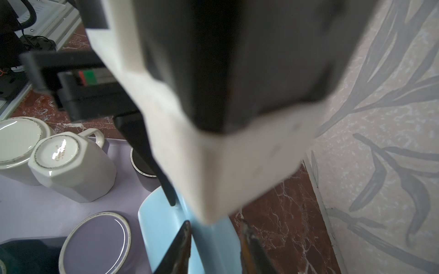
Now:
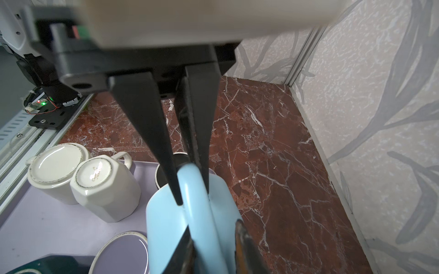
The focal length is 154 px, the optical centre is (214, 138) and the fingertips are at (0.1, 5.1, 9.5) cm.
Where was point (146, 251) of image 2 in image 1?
[124, 230]
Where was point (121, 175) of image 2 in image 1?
[92, 154]
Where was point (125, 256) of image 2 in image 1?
[100, 236]
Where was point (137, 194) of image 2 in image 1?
[112, 174]
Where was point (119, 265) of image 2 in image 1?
[94, 245]
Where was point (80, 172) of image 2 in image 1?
[40, 151]
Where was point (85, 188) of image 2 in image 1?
[48, 169]
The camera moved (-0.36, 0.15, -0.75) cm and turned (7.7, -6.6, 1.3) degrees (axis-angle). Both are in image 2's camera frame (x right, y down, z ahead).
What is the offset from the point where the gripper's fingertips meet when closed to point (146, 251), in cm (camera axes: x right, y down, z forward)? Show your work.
In image 1: (124, 230)
Lens distortion: small
Without the rotation = (124, 230) rotated by (-7.7, 6.6, -1.3) degrees = (142, 256)
Disparity in y = 256 - 251 = 5 px, too small to triangulate
Depth by eye ≈ 20.5 cm
Right of the camera ≈ -9.0 cm
Down from the camera ≈ 14.1 cm
Offset = (right, down, depth) - fingertips = (-9.0, 14.1, 20.5) - (0.1, 5.1, 9.5) = (-9.1, 9.0, 11.0) cm
Would the fingertips close on that exact spot? no
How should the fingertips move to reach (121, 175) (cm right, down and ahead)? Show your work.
In image 1: (92, 154)
Lens distortion: small
Without the rotation = (92, 154) rotated by (-7.7, 6.6, -1.3) degrees = (117, 176)
Disparity in x = 117 - 121 = -4 px, too small to triangulate
Depth by eye ≈ 24.6 cm
Right of the camera ≈ -14.8 cm
Down from the camera ≈ 5.6 cm
Offset = (right, down, depth) - fingertips = (-14.8, 5.6, 24.6) - (0.1, 5.1, 9.5) = (-14.9, 0.5, 15.1) cm
Would the fingertips close on that exact spot? no
